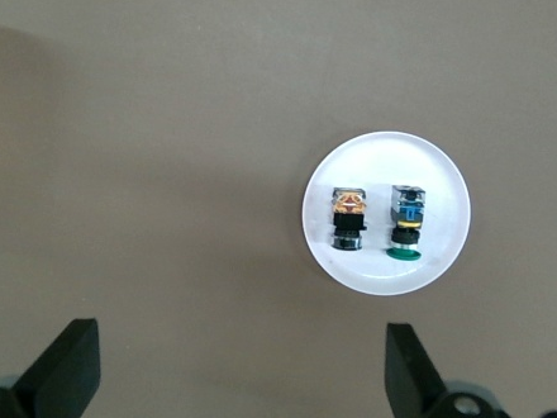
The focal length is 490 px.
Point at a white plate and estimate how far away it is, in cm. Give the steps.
Location: (372, 161)
Edge pixels: (303, 213), (470, 213)
Apparent size = 470 - 303 = 167 px
Physical size: about 18.4 cm
Depth = focal length * physical size / apparent size = 490 * 18.4 / 167 = 54.0 cm
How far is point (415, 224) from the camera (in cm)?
51.9
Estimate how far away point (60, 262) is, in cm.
57.9
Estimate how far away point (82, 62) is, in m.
0.554
